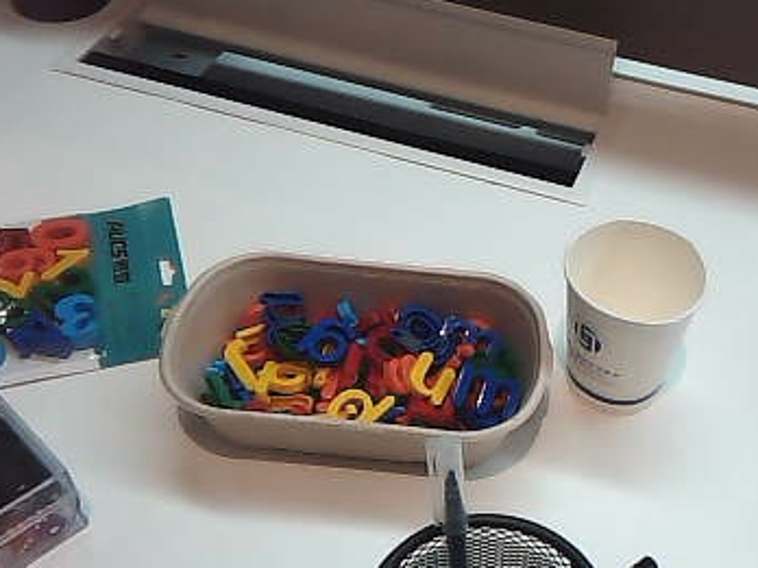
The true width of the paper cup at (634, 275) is 6.1 cm.
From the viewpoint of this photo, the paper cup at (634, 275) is 50.7 cm away.
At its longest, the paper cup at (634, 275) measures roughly 9.5 cm.
